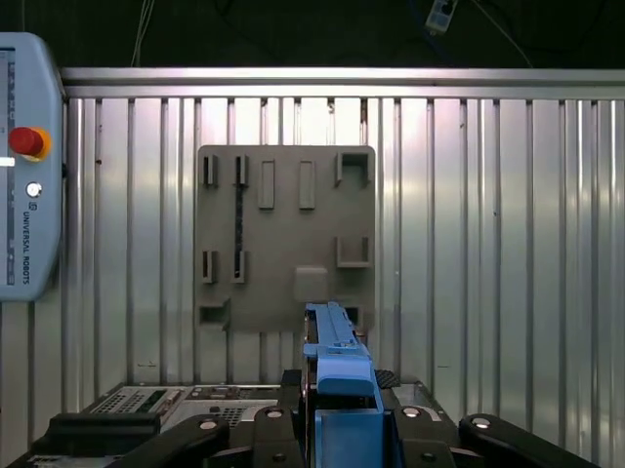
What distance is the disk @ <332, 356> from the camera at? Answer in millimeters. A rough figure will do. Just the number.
138
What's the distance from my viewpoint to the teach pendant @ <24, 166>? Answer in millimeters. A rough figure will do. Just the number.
420
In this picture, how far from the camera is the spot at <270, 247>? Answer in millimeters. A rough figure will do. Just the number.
450
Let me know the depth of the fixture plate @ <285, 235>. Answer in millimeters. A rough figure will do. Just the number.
449
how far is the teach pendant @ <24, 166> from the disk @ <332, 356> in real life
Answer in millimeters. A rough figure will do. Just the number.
445
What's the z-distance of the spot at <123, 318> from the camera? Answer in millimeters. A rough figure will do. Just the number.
460
